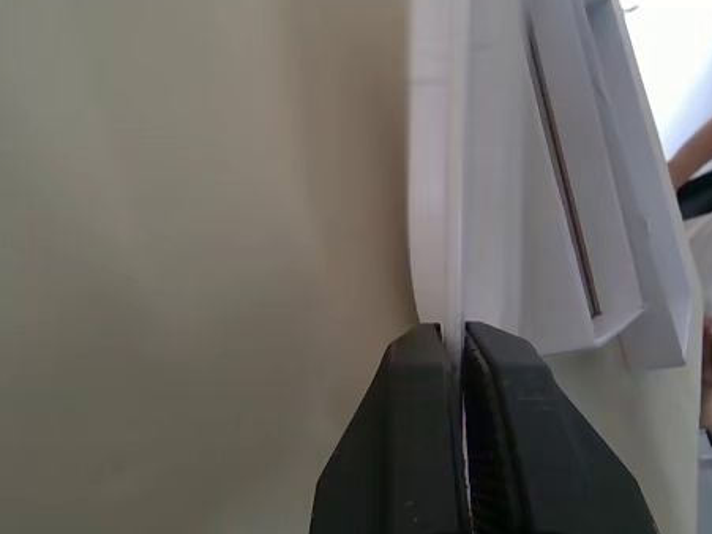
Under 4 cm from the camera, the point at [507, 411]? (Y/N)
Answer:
N.
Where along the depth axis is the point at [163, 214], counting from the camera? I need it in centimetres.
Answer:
Approx. 8.6 cm.
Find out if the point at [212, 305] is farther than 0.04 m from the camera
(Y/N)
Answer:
Y.
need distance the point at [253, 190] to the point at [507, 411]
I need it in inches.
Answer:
Approx. 2.1 in.
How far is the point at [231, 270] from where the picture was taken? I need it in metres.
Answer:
Approx. 0.091 m.
